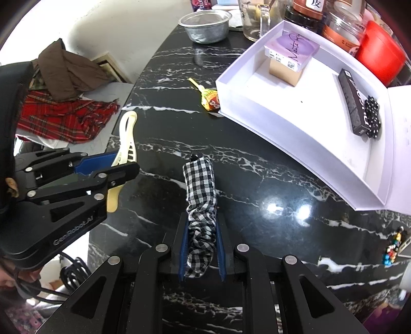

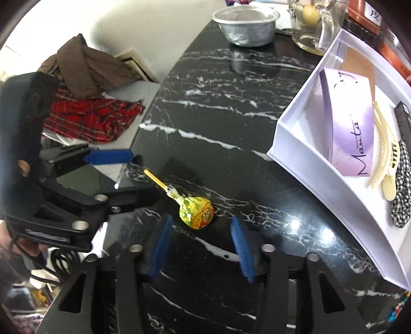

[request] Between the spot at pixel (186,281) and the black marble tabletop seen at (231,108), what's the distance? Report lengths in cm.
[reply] 18.7 cm
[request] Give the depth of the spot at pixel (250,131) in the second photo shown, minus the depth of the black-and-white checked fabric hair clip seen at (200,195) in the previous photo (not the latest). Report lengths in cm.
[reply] 3.6 cm
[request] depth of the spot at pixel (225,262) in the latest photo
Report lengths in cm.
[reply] 12.7 cm
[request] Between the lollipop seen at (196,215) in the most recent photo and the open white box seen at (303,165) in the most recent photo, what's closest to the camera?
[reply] the open white box
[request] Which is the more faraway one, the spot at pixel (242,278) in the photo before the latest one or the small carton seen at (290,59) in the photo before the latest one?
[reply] the small carton seen at (290,59) in the photo before the latest one
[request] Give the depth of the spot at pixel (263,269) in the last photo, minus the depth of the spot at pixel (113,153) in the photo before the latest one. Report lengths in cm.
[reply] -8.3 cm
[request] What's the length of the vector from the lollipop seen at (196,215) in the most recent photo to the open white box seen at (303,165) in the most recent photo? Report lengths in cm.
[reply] 8.8 cm
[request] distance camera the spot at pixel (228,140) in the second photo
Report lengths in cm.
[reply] 15.1 cm
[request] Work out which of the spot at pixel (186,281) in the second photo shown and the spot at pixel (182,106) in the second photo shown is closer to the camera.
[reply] the spot at pixel (186,281) in the second photo shown
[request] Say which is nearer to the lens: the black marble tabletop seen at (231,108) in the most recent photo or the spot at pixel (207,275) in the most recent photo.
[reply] the spot at pixel (207,275) in the most recent photo
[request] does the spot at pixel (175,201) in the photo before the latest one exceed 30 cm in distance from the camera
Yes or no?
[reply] no
